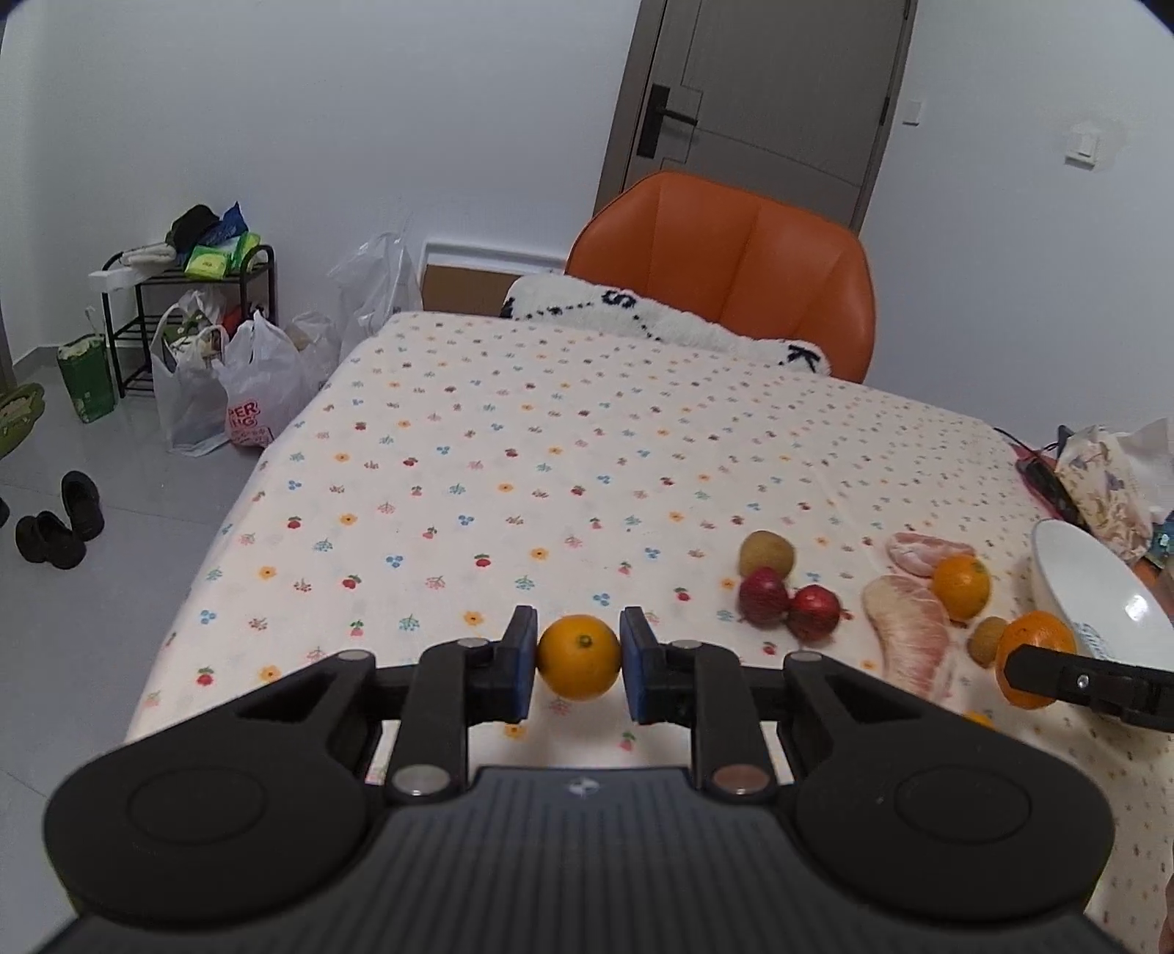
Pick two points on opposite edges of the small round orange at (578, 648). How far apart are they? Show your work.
Physical size ~ 2.2 cm
Edges: (578, 614), (578, 701)
Size in the image = 701 - 614 = 87 px
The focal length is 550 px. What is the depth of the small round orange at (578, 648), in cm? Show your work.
Depth = focal length * physical size / size in the image = 550 * 2.2 / 87 = 13.9 cm
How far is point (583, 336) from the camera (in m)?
0.47
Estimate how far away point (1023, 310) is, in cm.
89.8
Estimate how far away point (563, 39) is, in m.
1.16
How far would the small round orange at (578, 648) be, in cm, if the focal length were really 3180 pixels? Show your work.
Depth = focal length * physical size / size in the image = 3180 * 2.2 / 87 = 80.4 cm
